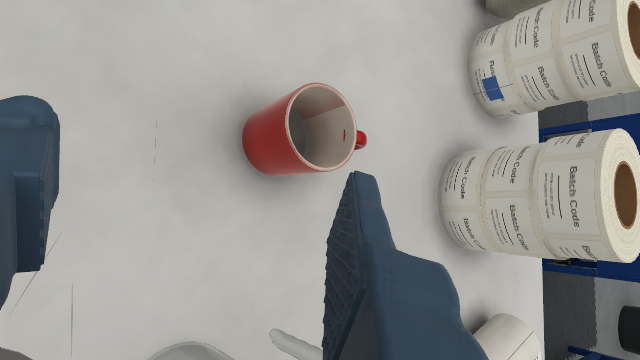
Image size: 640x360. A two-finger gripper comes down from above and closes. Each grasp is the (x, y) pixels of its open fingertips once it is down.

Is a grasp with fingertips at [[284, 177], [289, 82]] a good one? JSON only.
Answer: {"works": true}

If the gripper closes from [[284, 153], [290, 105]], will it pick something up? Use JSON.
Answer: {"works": false, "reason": "too_narrow"}

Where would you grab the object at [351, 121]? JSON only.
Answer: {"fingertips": [[290, 86], [317, 178]]}

